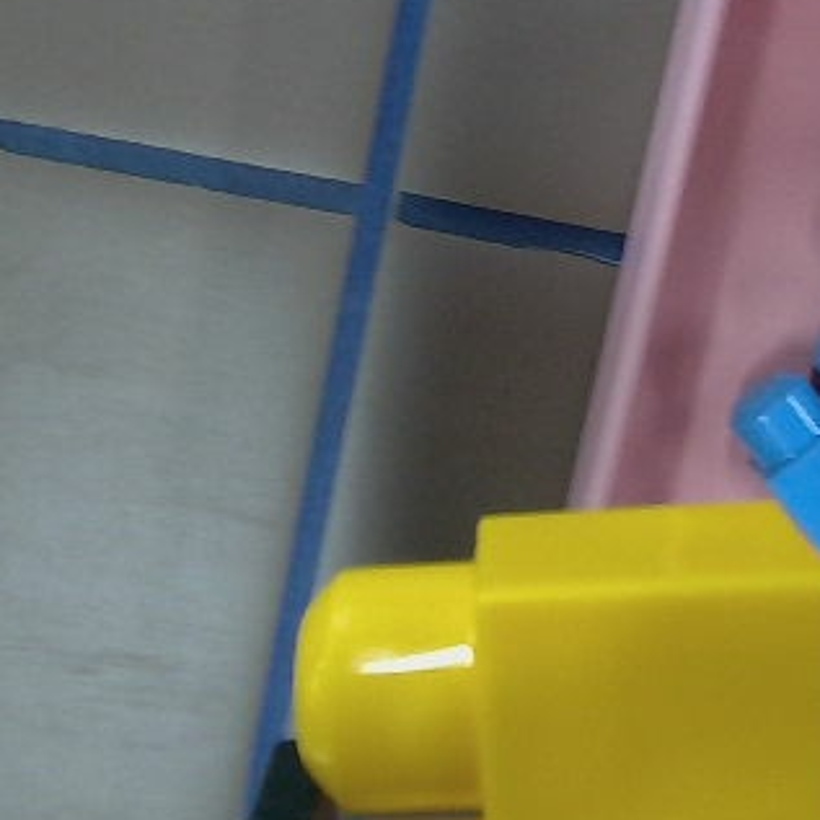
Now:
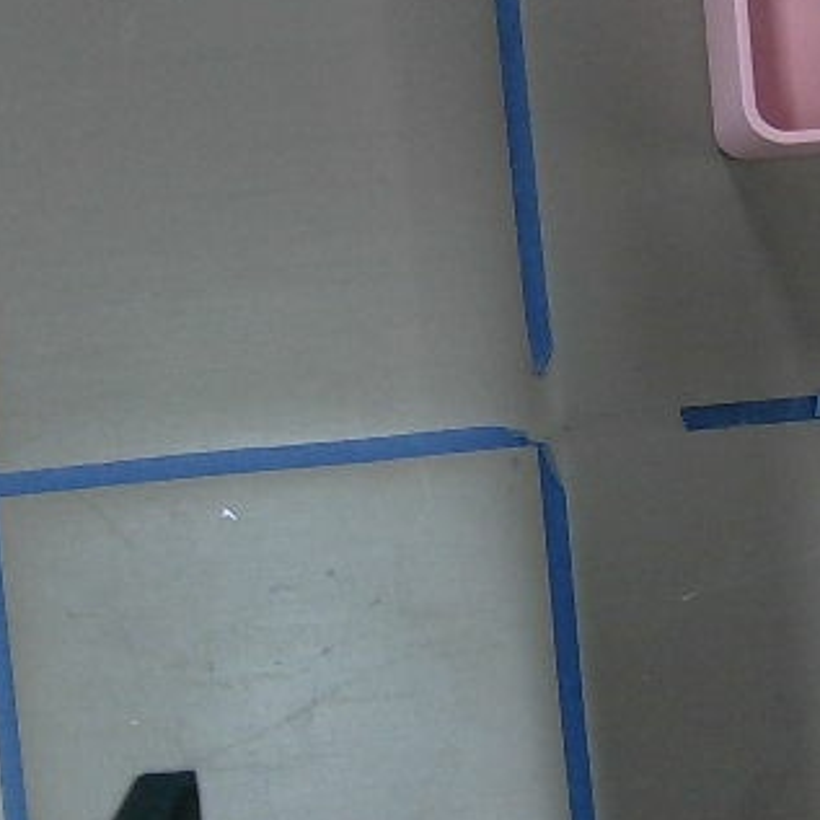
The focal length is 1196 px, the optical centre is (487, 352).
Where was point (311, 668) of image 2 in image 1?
out of view
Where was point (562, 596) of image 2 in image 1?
out of view
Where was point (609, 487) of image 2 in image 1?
out of view
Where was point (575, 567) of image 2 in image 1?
out of view
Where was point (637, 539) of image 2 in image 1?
out of view
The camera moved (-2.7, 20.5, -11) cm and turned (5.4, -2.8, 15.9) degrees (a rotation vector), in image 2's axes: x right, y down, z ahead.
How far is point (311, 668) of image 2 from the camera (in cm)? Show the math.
In image 1: out of view, so can't triangulate
Estimated depth ~ 48.9 cm
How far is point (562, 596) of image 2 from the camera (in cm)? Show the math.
In image 1: out of view, so can't triangulate
Estimated depth ~ 48.5 cm
